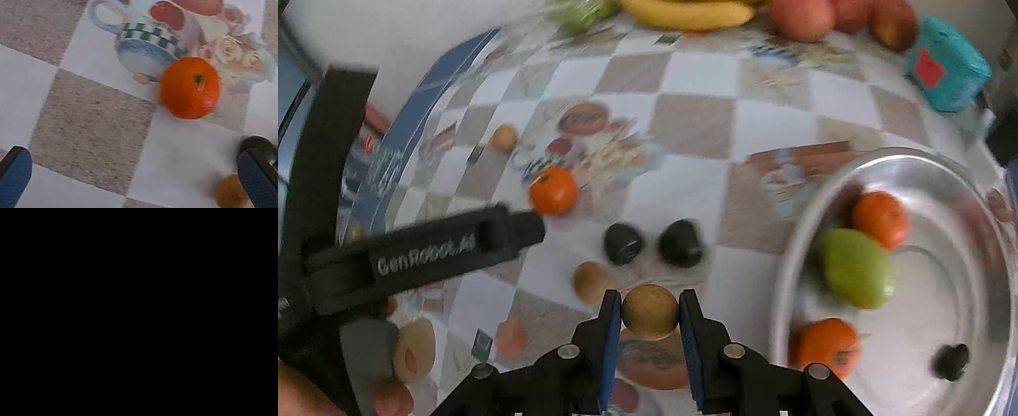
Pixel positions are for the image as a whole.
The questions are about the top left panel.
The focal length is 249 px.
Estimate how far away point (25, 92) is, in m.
0.15
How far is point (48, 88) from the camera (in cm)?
15.0
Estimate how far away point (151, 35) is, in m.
0.17
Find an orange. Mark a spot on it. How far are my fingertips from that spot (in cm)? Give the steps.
Where the fingertips would meet: at (132, 140), depth: about 13.1 cm
Orange: at (190, 87), depth: about 13.4 cm
Forward = object depth - fingertip depth = 13.4 - 13.1 = 0.3 cm
Right of the fingertips: about 3.2 cm
Down from the fingertips: about -2.8 cm
Total distance = sqrt(forward^2 + right^2 + down^2) = sqrt(0.3^2 + 3.2^2 + (-2.8)^2) = 4.3 cm
